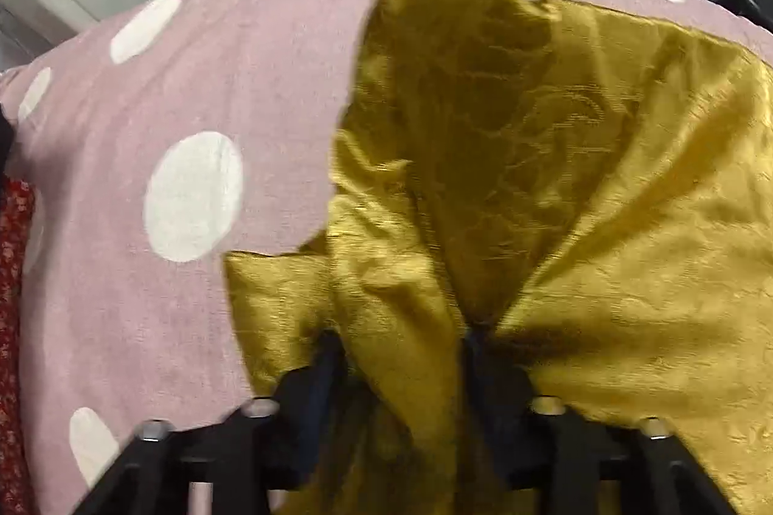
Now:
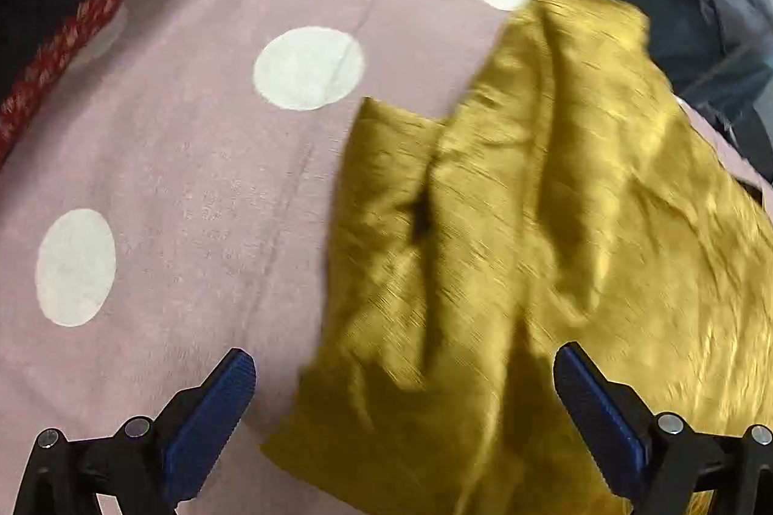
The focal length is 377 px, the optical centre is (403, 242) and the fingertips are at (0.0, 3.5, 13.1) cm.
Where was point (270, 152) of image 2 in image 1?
[185, 323]
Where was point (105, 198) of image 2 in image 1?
[93, 400]
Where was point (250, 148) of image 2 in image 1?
[168, 323]
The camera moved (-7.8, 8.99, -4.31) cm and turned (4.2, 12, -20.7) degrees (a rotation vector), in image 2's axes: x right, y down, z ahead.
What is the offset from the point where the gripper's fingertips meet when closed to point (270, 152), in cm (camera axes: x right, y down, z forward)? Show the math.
Same point in image 1: (185, 323)
Lens distortion: too large to triangulate
Depth by eye ~ 18.3 cm
Right of the camera ~ -6.9 cm
Down from the camera ~ -4.7 cm
Offset = (right, down, depth) - fingertips = (-6.9, -4.7, 18.3) - (0.0, 3.5, 13.1) = (-6.9, -8.2, 5.2) cm
Between the fingers? no
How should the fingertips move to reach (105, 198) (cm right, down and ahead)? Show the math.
Same point in image 1: (93, 400)
Lens distortion: too large to triangulate
Depth by eye ~ 15.7 cm
Right of the camera ~ -16.3 cm
Down from the camera ~ -2.4 cm
Offset = (right, down, depth) - fingertips = (-16.3, -2.4, 15.7) - (0.0, 3.5, 13.1) = (-16.3, -5.9, 2.6) cm
Between the fingers? no
